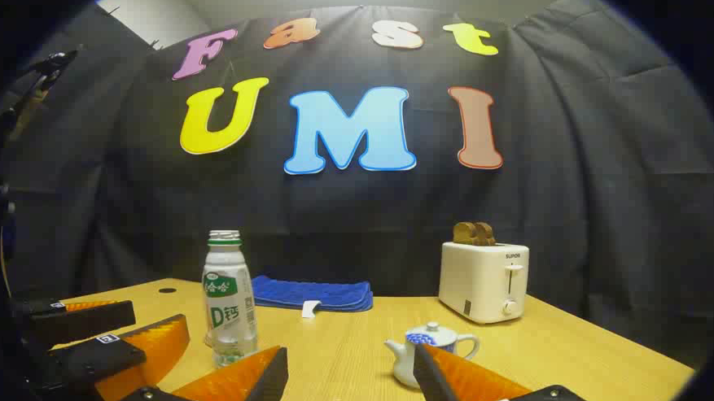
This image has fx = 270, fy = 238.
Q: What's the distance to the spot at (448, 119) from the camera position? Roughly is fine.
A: 73cm.
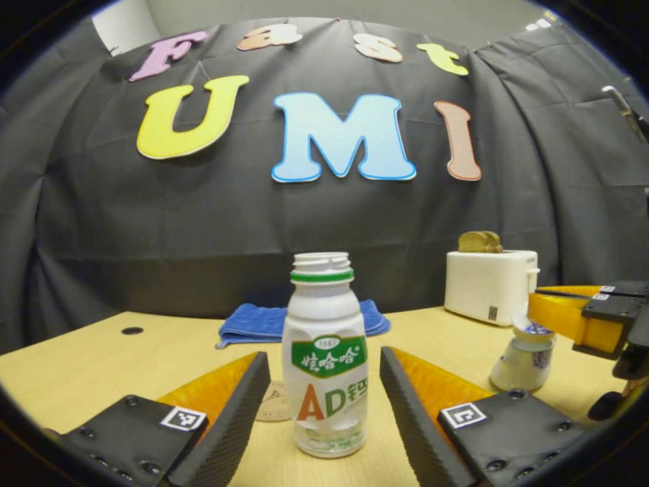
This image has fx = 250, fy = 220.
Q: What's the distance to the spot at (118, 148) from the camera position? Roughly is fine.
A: 51cm.
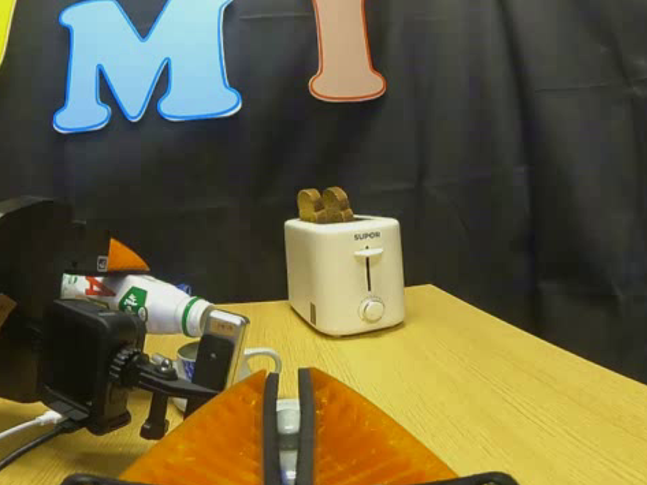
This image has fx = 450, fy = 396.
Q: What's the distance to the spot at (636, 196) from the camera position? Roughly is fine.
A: 51cm.
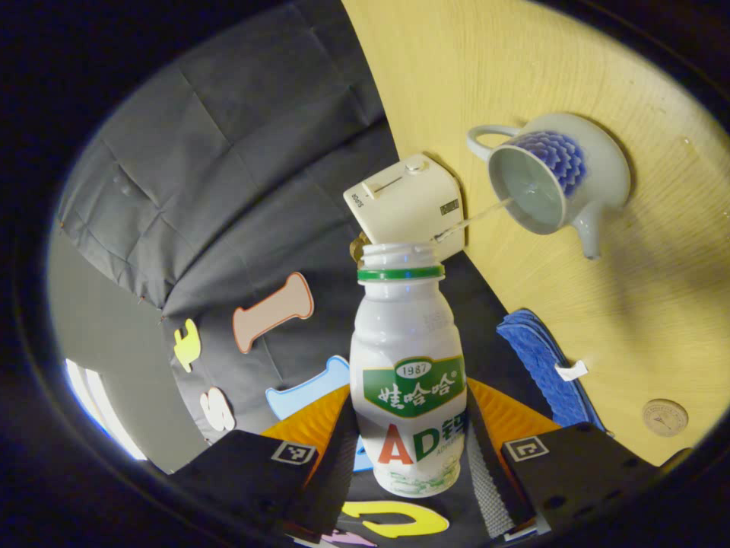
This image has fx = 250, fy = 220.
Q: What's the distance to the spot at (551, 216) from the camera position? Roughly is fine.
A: 10cm.
